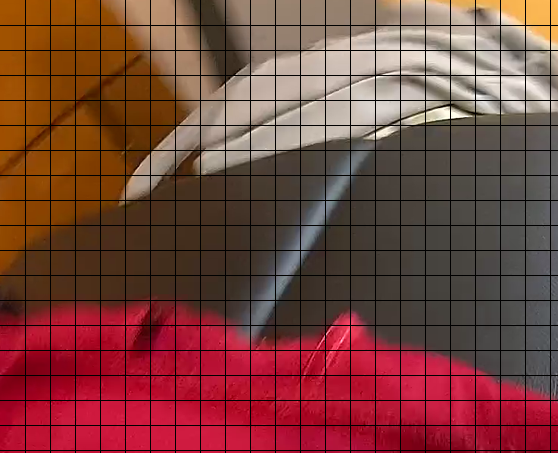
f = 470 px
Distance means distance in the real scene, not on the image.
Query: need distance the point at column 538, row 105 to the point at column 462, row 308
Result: About 0.524 m.
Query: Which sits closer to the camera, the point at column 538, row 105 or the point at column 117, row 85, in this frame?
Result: The point at column 538, row 105.
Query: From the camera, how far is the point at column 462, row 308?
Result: About 0.229 m.
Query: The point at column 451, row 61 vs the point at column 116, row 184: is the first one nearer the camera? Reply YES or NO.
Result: YES.
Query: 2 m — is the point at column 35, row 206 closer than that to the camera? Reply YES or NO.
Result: YES.
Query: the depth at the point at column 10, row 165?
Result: About 1.106 m.
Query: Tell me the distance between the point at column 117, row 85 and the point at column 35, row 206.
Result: About 0.489 m.
